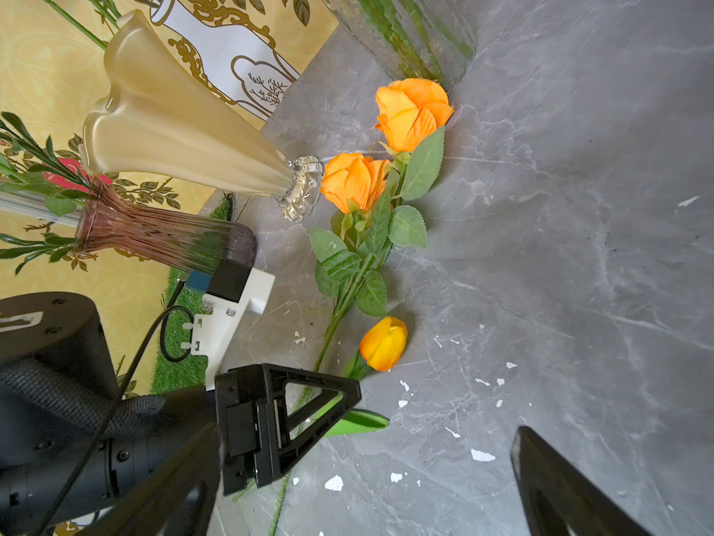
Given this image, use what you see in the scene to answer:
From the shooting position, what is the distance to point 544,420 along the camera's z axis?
0.603 feet

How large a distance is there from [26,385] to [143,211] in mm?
339

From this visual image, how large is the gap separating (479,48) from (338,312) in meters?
0.274

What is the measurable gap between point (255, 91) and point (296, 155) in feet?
0.698

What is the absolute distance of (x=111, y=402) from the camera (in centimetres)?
17.9

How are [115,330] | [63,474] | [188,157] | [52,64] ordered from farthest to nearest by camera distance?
[115,330], [52,64], [188,157], [63,474]

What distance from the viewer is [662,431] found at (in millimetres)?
149

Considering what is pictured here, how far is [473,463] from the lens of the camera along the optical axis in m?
0.206

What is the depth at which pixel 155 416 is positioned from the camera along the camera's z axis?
0.194 m

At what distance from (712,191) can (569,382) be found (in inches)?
4.81

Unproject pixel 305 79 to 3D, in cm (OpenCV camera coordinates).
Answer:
(-8.8, -30.0, 51.6)

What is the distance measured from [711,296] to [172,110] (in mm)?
405

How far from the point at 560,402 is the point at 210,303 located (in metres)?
0.247

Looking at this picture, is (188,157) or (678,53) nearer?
(678,53)

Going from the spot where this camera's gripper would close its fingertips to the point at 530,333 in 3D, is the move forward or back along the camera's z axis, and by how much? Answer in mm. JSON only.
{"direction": "forward", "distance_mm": 105}

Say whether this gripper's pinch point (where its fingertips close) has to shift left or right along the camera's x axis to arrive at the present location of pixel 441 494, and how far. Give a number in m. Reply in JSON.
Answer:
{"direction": "right", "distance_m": 0.059}

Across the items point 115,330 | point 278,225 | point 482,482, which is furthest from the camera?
point 115,330

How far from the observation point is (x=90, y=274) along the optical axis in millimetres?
729

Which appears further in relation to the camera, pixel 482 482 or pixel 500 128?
pixel 500 128

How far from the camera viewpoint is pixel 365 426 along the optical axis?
0.267 m

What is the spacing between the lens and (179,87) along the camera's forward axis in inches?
11.33

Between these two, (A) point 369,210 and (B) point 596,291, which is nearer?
(B) point 596,291

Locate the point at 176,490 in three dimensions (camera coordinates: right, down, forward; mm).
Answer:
(-46, 53, 77)

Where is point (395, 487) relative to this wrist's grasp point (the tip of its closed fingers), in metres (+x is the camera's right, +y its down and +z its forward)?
(0.029, 0.113, 0.145)

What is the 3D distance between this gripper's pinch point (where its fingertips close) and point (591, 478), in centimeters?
15.6

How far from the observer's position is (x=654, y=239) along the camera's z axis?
16.8 centimetres

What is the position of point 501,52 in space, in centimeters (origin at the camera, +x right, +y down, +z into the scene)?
(12.8, -17.8, 26.4)
